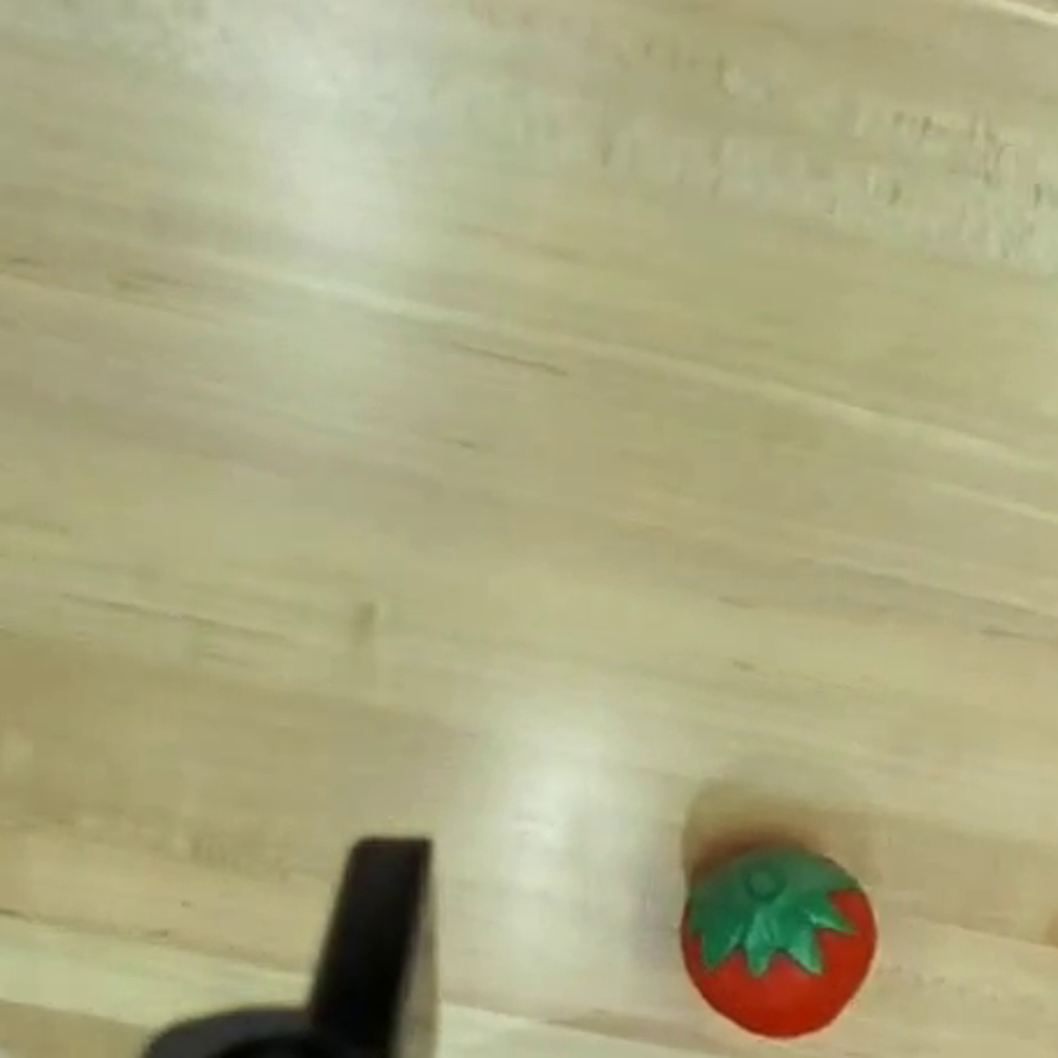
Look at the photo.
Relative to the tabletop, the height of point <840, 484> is 0.000 m.
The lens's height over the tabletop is 0.360 m.
